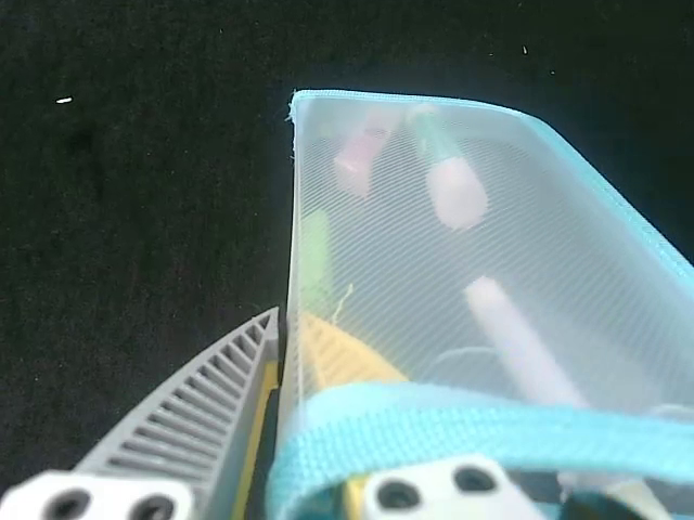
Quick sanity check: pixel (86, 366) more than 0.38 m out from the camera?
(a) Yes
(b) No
b
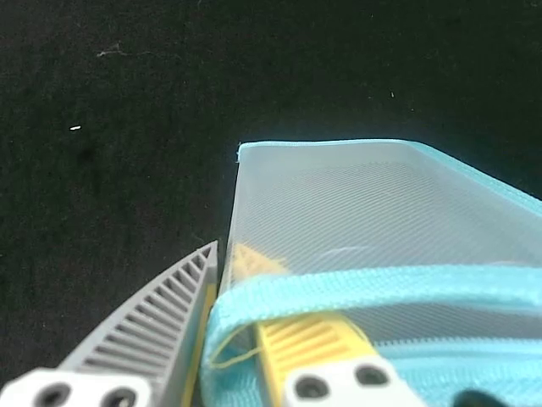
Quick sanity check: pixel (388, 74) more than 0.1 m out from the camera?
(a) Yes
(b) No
a
